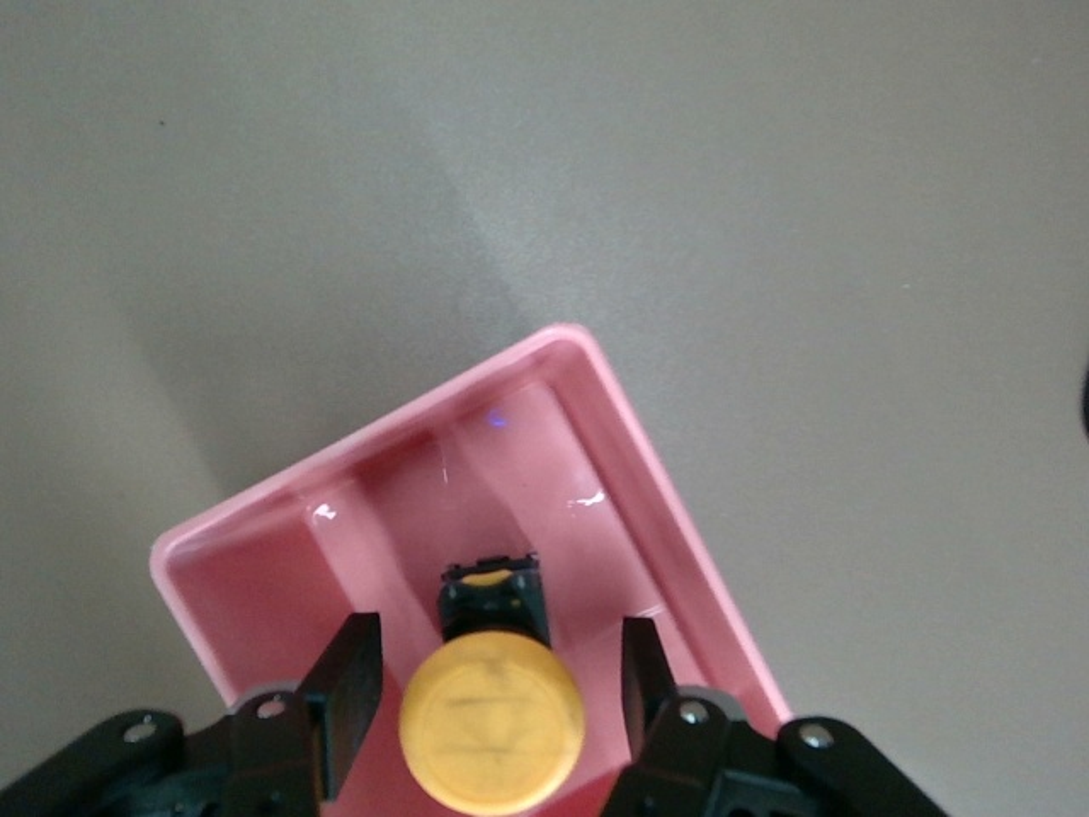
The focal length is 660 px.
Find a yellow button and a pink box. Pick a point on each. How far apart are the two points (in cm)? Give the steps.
Yellow button: pixel (494, 724), depth ≈ 13.6 cm
Pink box: pixel (523, 455), depth ≈ 21.4 cm
Offset in the image plane ≈ 5.1 cm
Depth offset = 21.4 − 13.6 = 7.8 cm
Straight-line distance = √(offset in the image plane² + depth offset²) = √(5.1² + 7.8²) = 9.3 cm
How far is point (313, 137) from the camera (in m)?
0.207
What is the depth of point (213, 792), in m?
0.101
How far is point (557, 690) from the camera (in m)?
0.139
